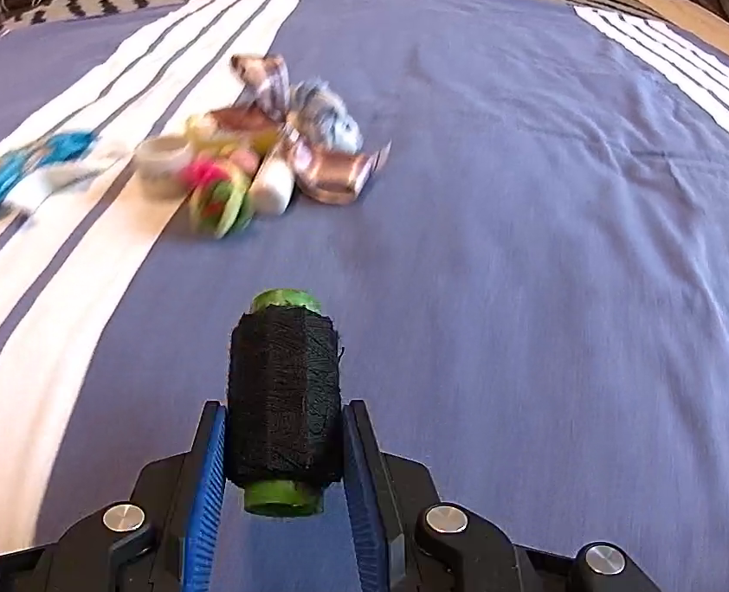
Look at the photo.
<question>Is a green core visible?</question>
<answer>yes</answer>
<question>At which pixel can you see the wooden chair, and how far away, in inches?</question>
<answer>I don't see any wooden chair in this image.</answer>
